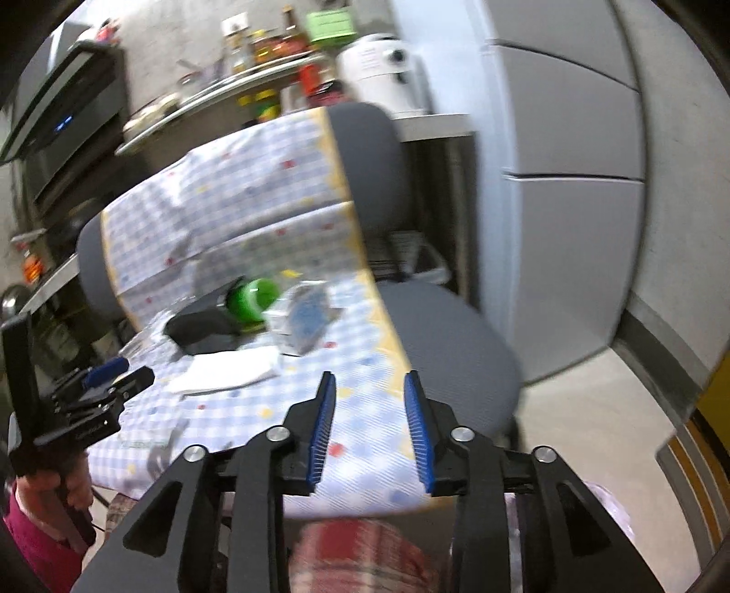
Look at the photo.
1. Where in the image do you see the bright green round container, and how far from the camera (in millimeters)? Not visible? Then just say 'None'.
(252, 299), 415 mm
